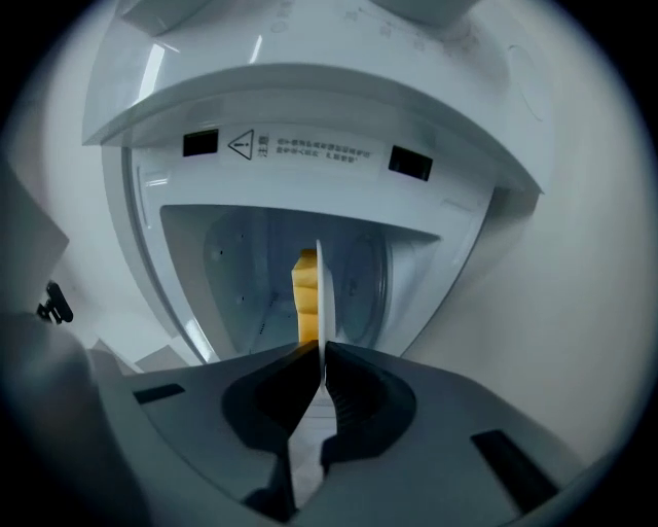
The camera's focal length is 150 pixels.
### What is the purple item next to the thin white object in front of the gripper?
The item there is yellow, not purple, and looks like a piece of food.

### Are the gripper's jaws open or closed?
Closed on a thin white object.

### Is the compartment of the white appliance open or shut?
It is open, with its inside visible.

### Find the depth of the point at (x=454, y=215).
approximately 2.9 in

